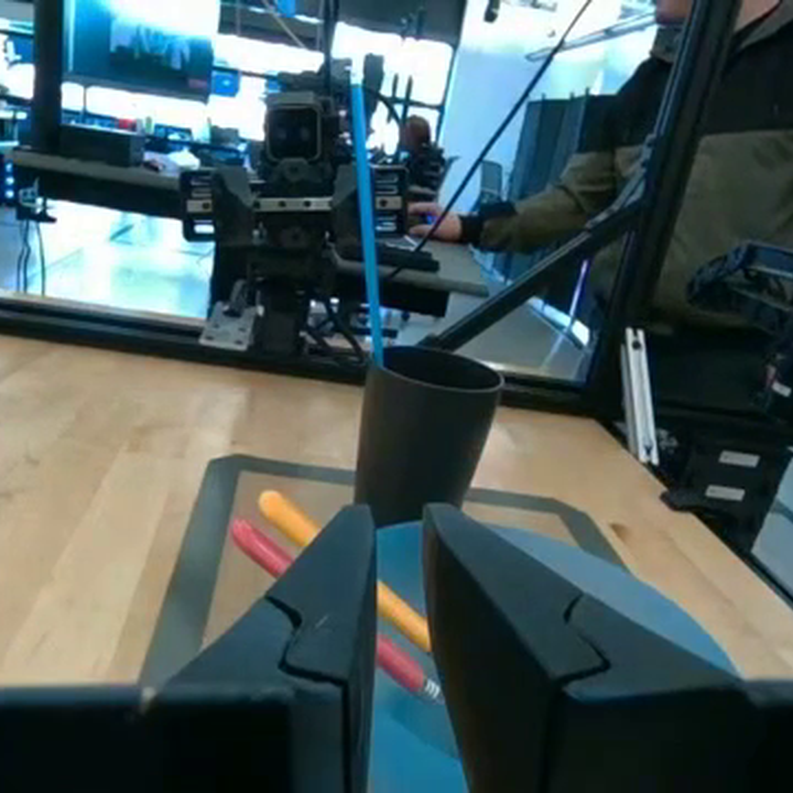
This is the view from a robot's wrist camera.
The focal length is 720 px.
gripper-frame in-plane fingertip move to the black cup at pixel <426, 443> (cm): 4.2 to the right; 9.6 down
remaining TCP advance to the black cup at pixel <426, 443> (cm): 25.8
